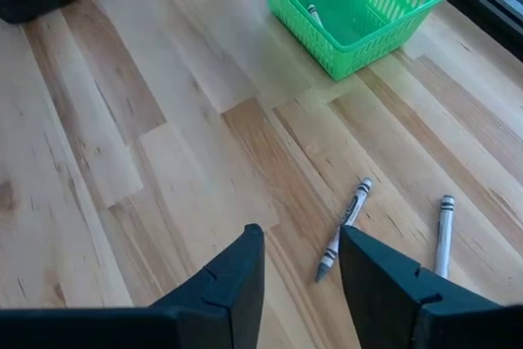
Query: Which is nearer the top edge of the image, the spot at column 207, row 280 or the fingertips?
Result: The fingertips.
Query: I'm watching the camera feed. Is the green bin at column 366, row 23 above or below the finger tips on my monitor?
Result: Above.
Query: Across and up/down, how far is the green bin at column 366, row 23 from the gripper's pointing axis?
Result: Right: 8.3 centimeters / up: 9.0 centimeters.
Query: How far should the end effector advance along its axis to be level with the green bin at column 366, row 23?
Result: 27.5 centimeters.
